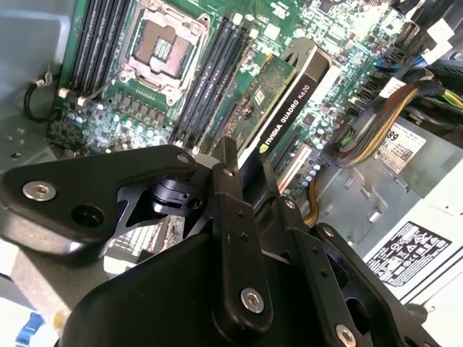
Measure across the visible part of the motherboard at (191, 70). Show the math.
Real size ≈ 32.1 cm
Edge pixels: (67, 46), (357, 103)
Size in the image = √((357 - 67)² + (103 - 46)²) = 296 px
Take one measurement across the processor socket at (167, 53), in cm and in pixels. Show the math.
Real size ≈ 7.6 cm
Edge pixels: (126, 41), (197, 63)
Size in the image = √((197 - 126)² + (63 - 41)²) = 74 px
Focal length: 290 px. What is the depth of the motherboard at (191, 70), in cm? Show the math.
Distance = focal length × real size / size in the image = 290 × 32.1 / 296 = 31.4 cm
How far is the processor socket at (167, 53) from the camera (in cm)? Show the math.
Distance = focal length × real size / size in the image = 290 × 7.6 / 74 = 29.8 cm
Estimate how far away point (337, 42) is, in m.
0.300
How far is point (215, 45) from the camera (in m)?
0.298
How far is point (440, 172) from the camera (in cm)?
22.1
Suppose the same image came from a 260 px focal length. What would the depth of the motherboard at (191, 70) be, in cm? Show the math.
Distance = focal length × real size / size in the image = 260 × 32.1 / 296 = 28.2 cm
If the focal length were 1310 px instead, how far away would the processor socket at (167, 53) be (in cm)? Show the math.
Distance = focal length × real size / size in the image = 1310 × 7.6 / 74 = 134.5 cm
